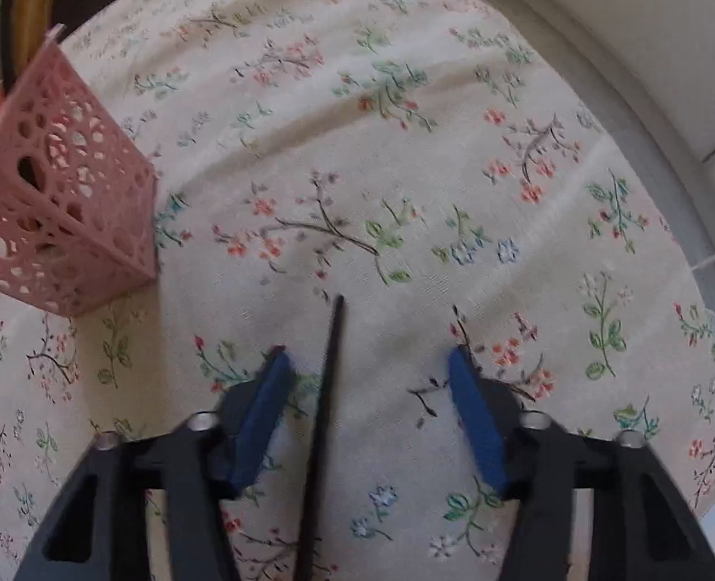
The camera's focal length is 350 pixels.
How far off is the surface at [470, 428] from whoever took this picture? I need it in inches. 3.7 inches
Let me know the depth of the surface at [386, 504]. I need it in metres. 0.110 metres
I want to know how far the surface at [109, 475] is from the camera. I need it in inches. 2.2 inches
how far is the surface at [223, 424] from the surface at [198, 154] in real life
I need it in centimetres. 13.4 centimetres
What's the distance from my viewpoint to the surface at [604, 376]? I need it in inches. 4.4 inches
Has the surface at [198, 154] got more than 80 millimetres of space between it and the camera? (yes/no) yes
